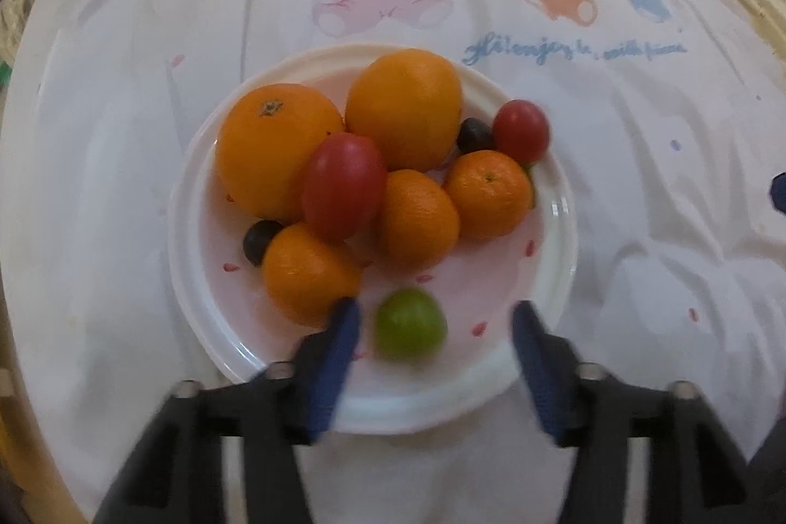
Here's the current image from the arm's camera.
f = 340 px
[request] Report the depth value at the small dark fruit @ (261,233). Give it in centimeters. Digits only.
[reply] 13.4
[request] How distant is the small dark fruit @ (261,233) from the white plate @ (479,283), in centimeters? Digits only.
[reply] 10.5
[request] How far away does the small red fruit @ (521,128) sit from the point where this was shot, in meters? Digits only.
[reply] 0.156
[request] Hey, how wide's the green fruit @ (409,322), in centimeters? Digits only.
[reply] 2.9
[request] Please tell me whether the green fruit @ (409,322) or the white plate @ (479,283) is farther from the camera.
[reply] white plate
